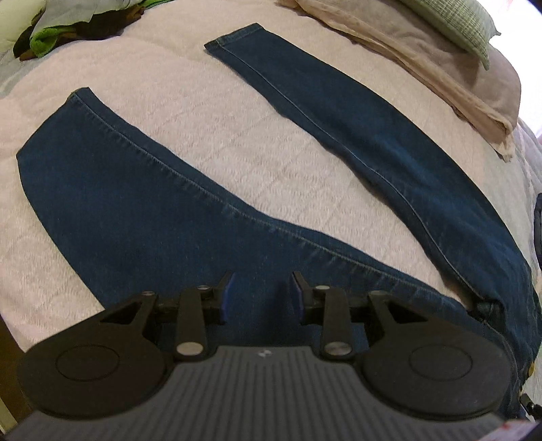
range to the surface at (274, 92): 32.6 cm
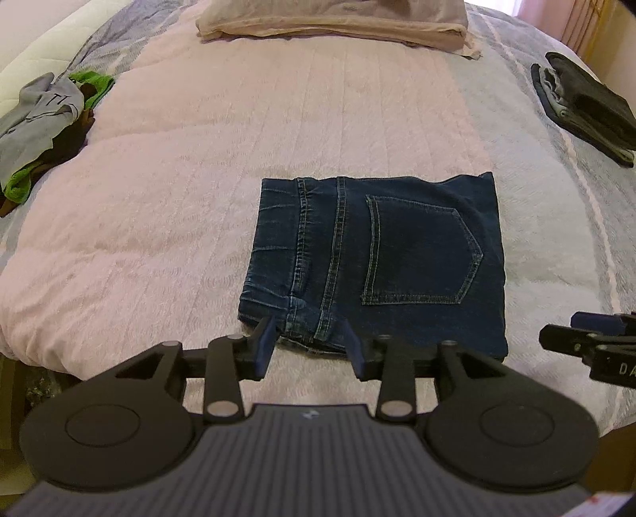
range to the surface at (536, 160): 45.0 cm
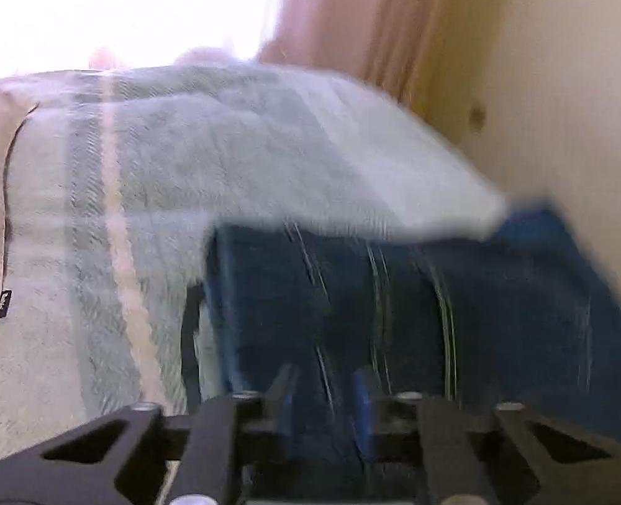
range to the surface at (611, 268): 121.1 cm
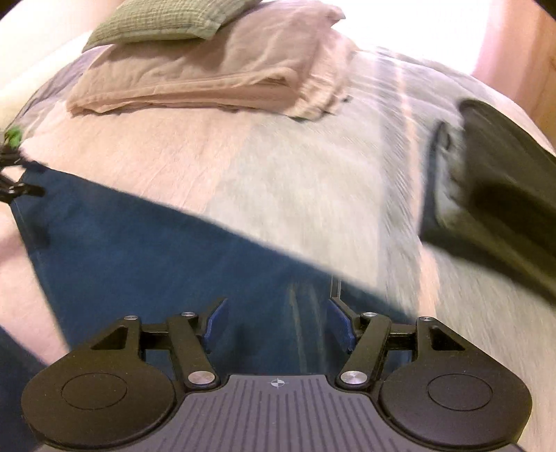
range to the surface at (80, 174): 38.3 cm
